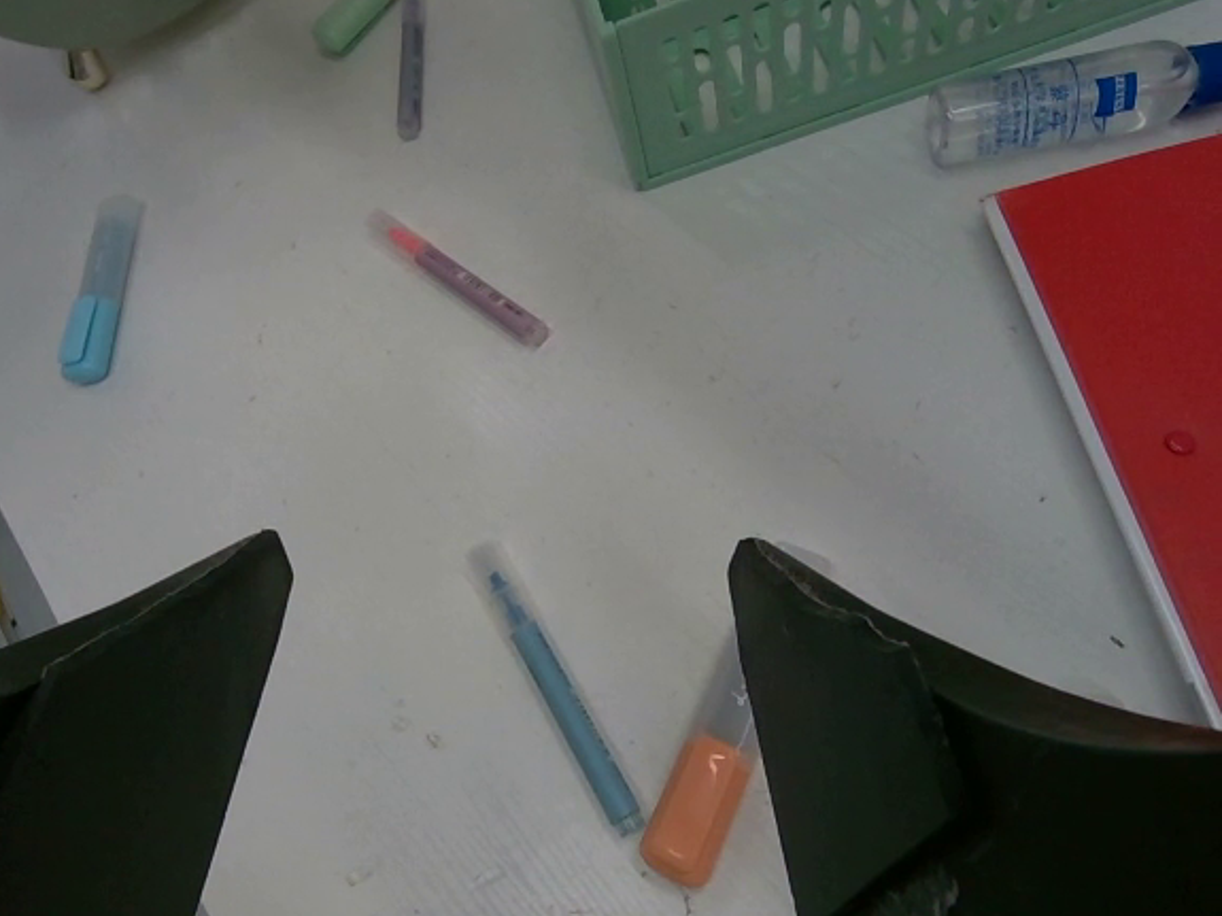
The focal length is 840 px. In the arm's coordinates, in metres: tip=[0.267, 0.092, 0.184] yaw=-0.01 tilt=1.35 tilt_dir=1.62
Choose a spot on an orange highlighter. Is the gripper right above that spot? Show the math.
Orange highlighter: at (704, 791)
Going straight down, the gripper lands at: (641, 712)
Gap right in the image ~ 0.021 m
Gap up in the image ~ -0.028 m
Image right, in the arm's axes = (cos(yaw), sin(yaw)) = (cos(-0.01), sin(-0.01)) = (1.000, -0.010)
Image up, in the arm's axes = (-sin(yaw), cos(yaw)) = (0.010, 1.000)
Move = gap right * image right + gap up * image up = 0.021 * (1.000, -0.010) + (-0.028) * (0.010, 1.000) = (0.021, -0.028) m
Goal = tip + move = (0.267, 0.092) + (0.021, -0.028) = (0.288, 0.064) m
Length of the move = sqrt(0.021**2 + (-0.028)**2) = 0.035 m
Lined up (within 0.02 m)? 0.035 >= 0.02, so no
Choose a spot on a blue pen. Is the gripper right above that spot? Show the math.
Blue pen: at (587, 744)
Going straight down, the gripper lands at: (641, 712)
Gap right in the image ~ -0.019 m
Gap up in the image ~ -0.011 m
Image right, in the arm's axes = (cos(yaw), sin(yaw)) = (cos(-0.01), sin(-0.01)) = (1.000, -0.010)
Image up, in the arm's axes = (-sin(yaw), cos(yaw)) = (0.010, 1.000)
Move = gap right * image right + gap up * image up = -0.019 * (1.000, -0.010) + (-0.011) * (0.010, 1.000) = (-0.019, -0.011) m
Goal = tip + move = (0.267, 0.092) + (-0.019, -0.011) = (0.248, 0.081) m
Length of the move = sqrt((-0.019)**2 + (-0.011)**2) = 0.022 m
Lined up (within 0.02 m)? 0.022 >= 0.02, so no
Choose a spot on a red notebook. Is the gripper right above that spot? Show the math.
Red notebook: at (1110, 249)
Going straight down, the gripper lands at: (641, 712)
Gap right in the image ~ 0.180 m
Gap up in the image ~ 0.152 m
Image right, in the arm's axes = (cos(yaw), sin(yaw)) = (cos(-0.01), sin(-0.01)) = (1.000, -0.010)
Image up, in the arm's axes = (-sin(yaw), cos(yaw)) = (0.010, 1.000)
Move = gap right * image right + gap up * image up = 0.180 * (1.000, -0.010) + 0.152 * (0.010, 1.000) = (0.182, 0.150) m
Goal = tip + move = (0.267, 0.092) + (0.182, 0.150) = (0.449, 0.242) m
Length of the move = sqrt(0.182**2 + 0.150**2) = 0.236 m
Lined up (within 0.02 m)? 0.236 >= 0.02, so no
